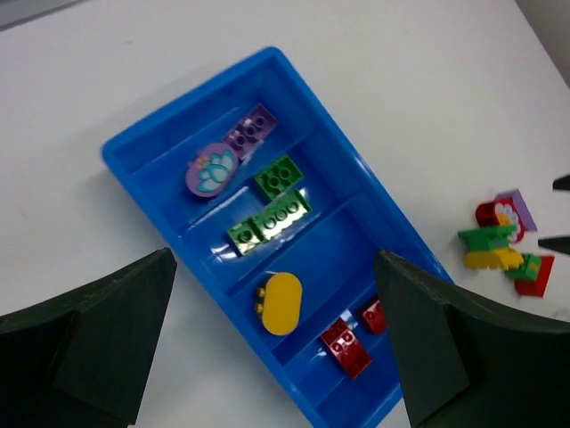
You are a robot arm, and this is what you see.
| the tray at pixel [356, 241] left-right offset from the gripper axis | 4 inches right |
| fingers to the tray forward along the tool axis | 7 inches |
